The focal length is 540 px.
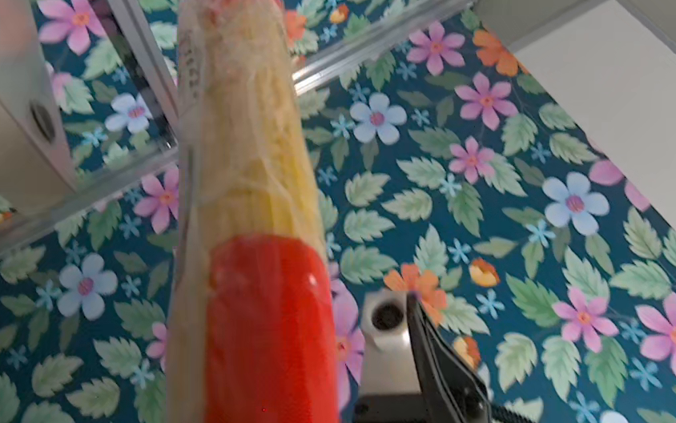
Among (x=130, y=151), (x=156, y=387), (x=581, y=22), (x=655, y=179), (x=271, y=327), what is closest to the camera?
(x=271, y=327)

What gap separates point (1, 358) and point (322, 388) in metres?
0.821

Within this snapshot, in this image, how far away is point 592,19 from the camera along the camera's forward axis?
976 mm

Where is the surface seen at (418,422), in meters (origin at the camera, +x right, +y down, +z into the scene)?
(0.040, 0.102, 0.307)

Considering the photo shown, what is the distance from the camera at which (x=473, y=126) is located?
2.805ft

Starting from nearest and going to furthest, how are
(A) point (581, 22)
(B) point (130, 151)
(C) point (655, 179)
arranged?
1. (B) point (130, 151)
2. (C) point (655, 179)
3. (A) point (581, 22)

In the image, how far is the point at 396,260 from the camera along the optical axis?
0.787 m

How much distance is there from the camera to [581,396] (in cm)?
73.8

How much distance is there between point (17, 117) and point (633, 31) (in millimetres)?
1059

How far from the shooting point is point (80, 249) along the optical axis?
780 mm

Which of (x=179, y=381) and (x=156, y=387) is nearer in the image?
(x=179, y=381)

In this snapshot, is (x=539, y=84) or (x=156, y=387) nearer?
(x=156, y=387)

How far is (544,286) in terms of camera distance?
77.9 cm

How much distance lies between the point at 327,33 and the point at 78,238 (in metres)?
0.484

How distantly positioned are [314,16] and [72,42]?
349mm

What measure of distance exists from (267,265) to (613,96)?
97.3 centimetres

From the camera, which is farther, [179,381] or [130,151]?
[130,151]

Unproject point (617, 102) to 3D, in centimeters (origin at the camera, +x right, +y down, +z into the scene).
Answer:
(44.6, -17.0, 91.6)

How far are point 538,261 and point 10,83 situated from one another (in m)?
0.752

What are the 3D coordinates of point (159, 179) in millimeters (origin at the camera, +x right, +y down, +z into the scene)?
(-285, -49, 818)

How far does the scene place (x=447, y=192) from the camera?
81.9 cm

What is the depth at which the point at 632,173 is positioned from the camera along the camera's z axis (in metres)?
0.869

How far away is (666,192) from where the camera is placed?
2.816ft
